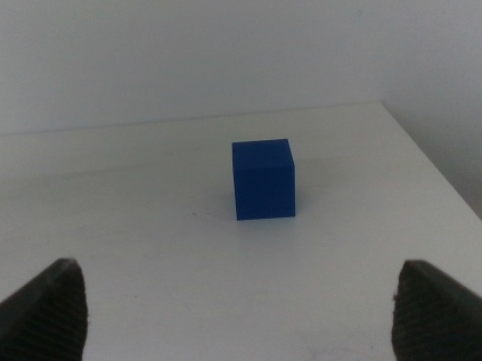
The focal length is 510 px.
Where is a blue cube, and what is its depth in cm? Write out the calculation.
Position in the image: (263, 166)
Edges: (261, 140), (266, 217)
Size in pixels = √((266 − 261)² + (217 − 140)²) = 77 px
True size ≈ 7.0 cm
Distance from the camera = focal length × true size ÷ size in pixels = 510 × 7.0 ÷ 77 = 46.4 cm
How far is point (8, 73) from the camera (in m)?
0.638
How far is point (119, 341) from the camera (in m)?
0.335
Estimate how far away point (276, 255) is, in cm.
40.2
